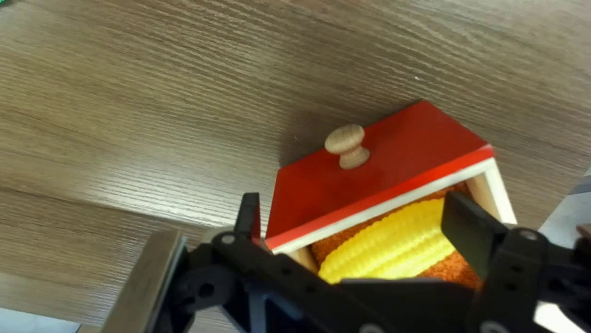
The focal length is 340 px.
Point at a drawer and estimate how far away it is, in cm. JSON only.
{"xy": [383, 166], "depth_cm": 17.9}
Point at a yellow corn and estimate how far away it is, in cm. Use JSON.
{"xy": [392, 241], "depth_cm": 18.1}
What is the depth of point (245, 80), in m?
0.229
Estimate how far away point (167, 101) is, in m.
0.237
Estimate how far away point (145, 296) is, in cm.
8.7
